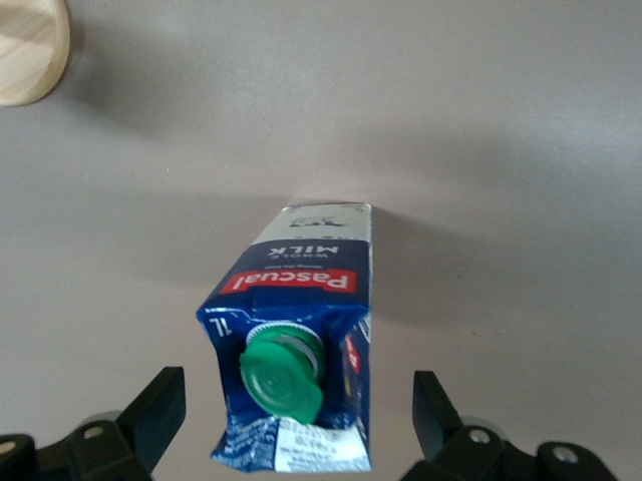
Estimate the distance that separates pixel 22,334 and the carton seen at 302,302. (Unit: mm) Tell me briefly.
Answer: Around 395 mm.
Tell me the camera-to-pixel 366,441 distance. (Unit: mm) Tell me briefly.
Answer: 150 mm, roughly.
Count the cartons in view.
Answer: One carton
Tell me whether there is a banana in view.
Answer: No, there is no banana in view.
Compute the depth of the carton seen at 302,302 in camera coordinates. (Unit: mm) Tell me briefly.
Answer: Its depth is about 149 mm.
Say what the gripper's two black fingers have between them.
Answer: The lower end of a blue and white milk carton is between the two black fingers.
